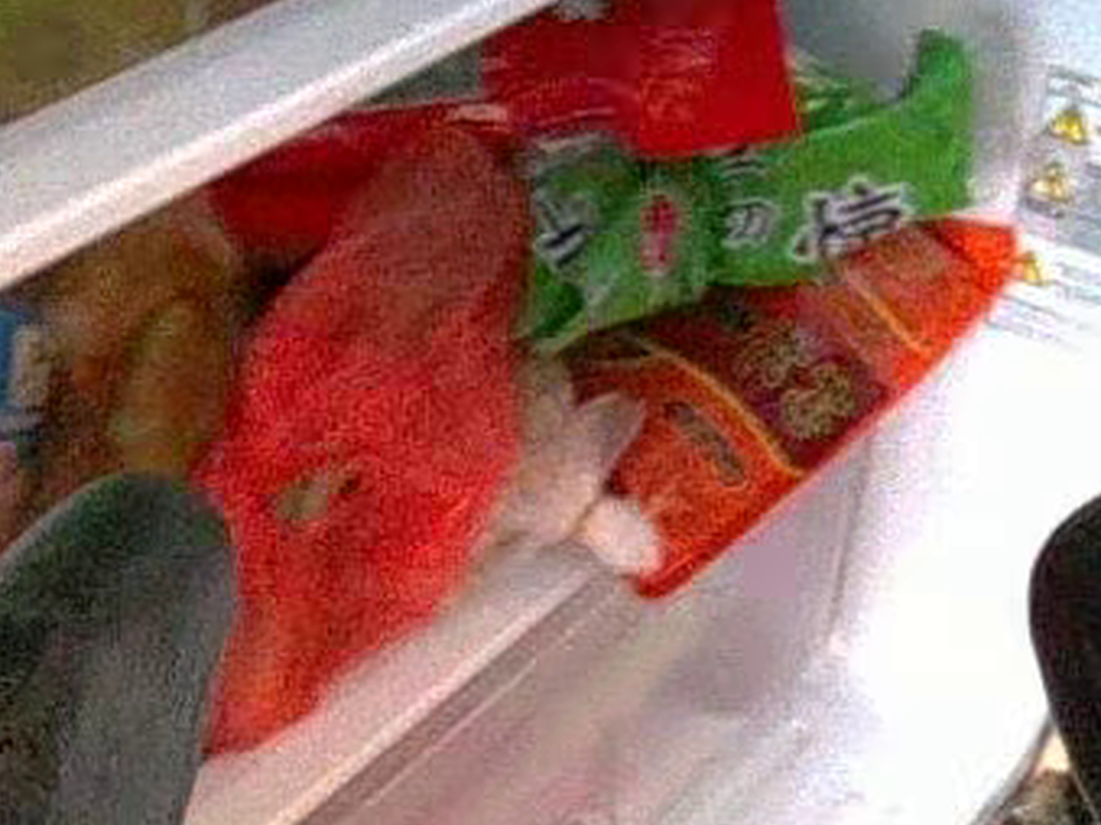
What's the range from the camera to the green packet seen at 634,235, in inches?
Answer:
17.4
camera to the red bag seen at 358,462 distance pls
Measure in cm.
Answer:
38.7
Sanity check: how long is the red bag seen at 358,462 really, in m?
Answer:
0.194
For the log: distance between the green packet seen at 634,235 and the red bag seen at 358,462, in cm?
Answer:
12.6
